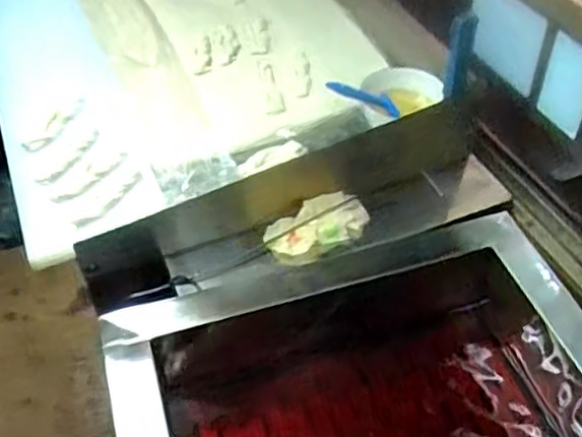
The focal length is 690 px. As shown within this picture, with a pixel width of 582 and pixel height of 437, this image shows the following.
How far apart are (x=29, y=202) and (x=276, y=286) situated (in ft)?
1.124

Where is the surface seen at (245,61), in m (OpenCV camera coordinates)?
(-0.072, -0.246, 1.083)

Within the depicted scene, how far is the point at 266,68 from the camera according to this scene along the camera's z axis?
3.539 feet

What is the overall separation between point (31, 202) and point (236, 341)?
330mm

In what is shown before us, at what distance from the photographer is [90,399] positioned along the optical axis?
1.544 metres

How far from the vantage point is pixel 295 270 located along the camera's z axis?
85.2 cm

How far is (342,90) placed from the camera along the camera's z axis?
0.960 m

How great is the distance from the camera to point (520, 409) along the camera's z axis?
32.35 inches

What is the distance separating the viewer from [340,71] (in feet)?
3.931

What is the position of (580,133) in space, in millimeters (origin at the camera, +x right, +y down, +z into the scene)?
(360, -105, 845)

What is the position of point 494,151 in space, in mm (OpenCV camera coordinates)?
(287, -94, 965)

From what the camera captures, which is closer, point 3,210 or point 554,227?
point 554,227

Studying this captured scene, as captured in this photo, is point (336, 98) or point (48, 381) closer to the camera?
point (336, 98)

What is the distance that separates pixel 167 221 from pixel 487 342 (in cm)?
45.1

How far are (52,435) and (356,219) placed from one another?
0.993m

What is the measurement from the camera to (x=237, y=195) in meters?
0.855

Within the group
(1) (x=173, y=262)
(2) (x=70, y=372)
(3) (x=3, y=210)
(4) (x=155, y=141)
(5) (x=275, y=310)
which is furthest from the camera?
(3) (x=3, y=210)

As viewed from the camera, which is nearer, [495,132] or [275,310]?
[275,310]

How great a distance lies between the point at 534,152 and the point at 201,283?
48.5cm

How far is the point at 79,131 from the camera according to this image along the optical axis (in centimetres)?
98.4

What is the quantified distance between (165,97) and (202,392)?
40.8 centimetres

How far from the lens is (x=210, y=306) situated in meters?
0.791

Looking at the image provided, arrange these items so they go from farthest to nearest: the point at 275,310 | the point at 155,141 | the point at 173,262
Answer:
the point at 155,141 → the point at 173,262 → the point at 275,310
